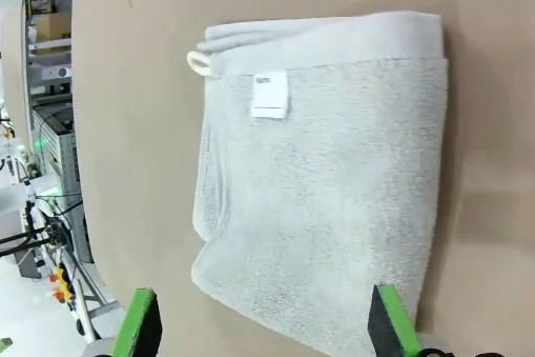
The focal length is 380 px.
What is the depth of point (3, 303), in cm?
290.5
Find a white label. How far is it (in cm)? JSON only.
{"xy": [270, 96], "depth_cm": 21.0}
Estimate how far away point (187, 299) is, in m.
0.41
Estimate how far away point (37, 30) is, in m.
2.99
